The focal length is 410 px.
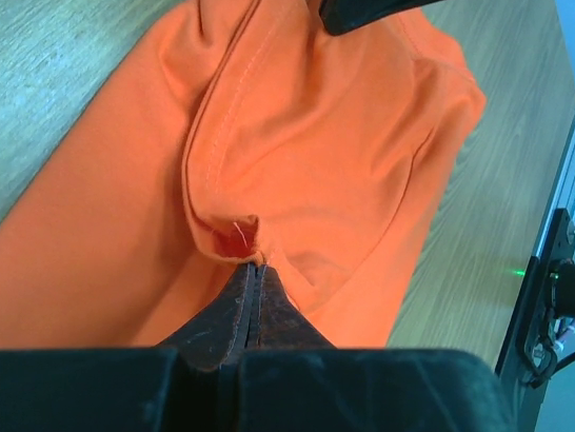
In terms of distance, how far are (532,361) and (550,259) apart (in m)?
0.117

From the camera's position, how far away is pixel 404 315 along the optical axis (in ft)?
0.951

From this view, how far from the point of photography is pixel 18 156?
13.2 cm

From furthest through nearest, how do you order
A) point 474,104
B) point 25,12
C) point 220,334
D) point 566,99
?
point 566,99, point 474,104, point 25,12, point 220,334

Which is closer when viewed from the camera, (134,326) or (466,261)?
(134,326)

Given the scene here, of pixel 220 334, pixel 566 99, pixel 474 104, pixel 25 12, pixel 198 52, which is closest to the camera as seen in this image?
pixel 220 334

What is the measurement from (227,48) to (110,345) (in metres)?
0.127

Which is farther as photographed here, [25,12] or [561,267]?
[561,267]

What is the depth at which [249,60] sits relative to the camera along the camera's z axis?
0.179 m

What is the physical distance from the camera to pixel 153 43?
0.159 metres

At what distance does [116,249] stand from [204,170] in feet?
0.152

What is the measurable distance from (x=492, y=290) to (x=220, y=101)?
331mm

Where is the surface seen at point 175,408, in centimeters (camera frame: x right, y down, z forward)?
(-1.1, 1.9, 4.0)

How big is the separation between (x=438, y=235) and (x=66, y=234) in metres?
0.264

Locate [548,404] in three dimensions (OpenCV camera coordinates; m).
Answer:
(0.317, 0.229, 0.500)

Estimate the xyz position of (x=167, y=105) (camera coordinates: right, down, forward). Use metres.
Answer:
(-0.047, -0.043, 0.161)

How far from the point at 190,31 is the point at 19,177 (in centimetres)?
8.5

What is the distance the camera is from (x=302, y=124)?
7.89 inches

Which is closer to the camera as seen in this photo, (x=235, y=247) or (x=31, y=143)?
(x=31, y=143)

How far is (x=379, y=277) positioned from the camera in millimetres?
242

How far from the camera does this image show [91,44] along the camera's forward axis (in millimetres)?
148

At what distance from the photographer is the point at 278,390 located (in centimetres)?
3.1

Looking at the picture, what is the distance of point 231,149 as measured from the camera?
0.178m
